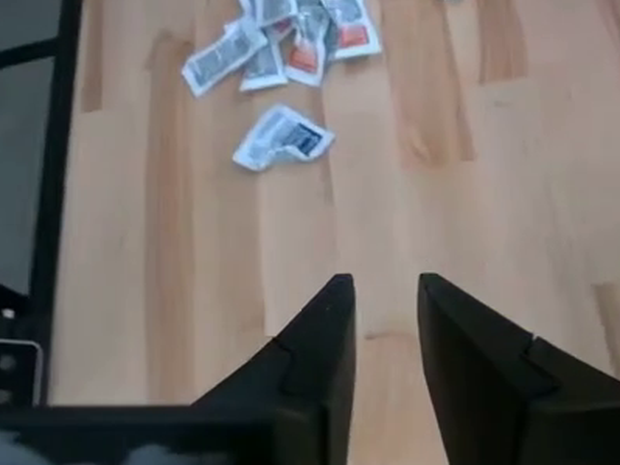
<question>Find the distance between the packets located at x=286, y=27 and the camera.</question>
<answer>0.340 m</answer>
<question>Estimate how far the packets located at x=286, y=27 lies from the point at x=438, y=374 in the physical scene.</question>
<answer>0.298 m</answer>
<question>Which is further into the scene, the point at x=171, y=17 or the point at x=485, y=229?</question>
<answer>The point at x=171, y=17</answer>
